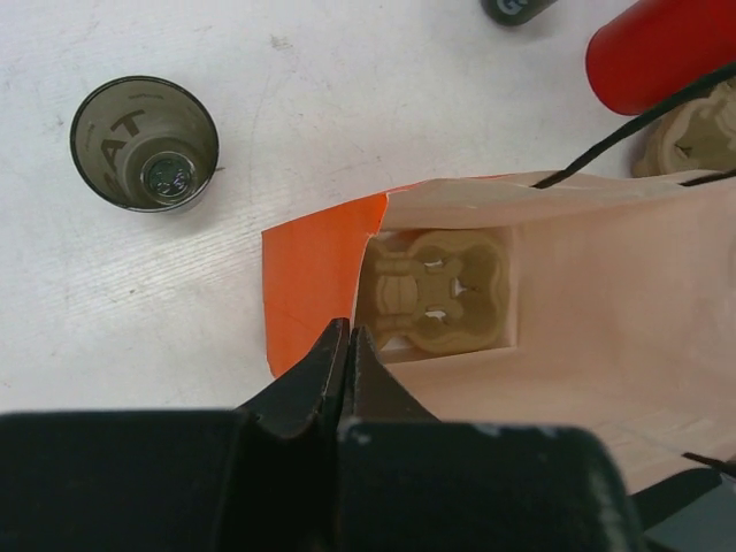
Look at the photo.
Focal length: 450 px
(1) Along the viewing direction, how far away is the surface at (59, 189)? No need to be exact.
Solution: around 36 cm
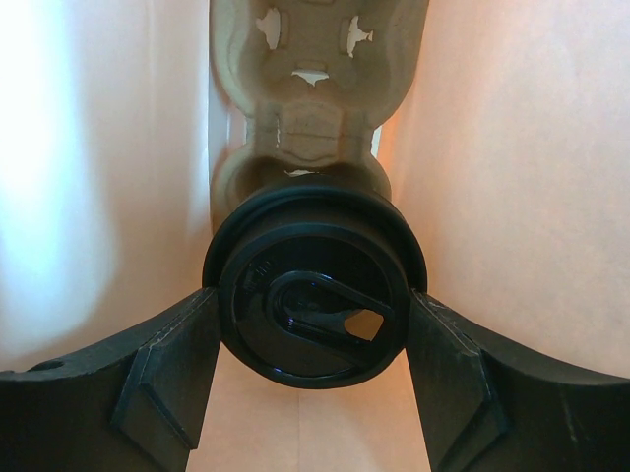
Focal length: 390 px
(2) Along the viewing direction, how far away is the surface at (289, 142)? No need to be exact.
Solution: around 20 cm
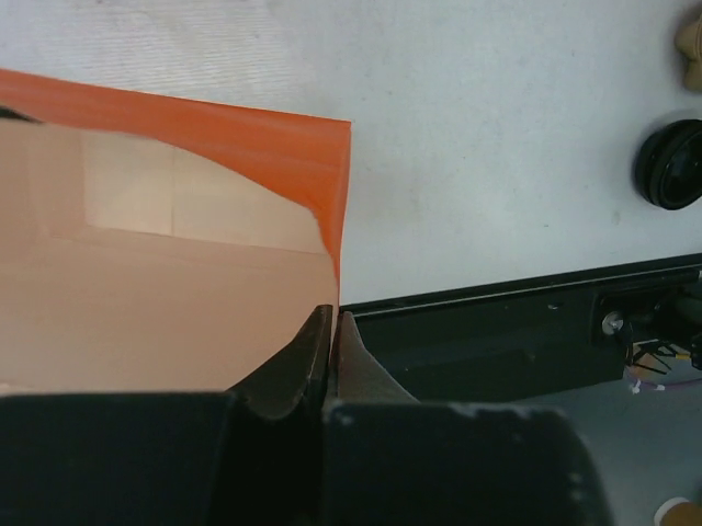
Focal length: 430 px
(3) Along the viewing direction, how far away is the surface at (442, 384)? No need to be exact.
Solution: around 48 cm
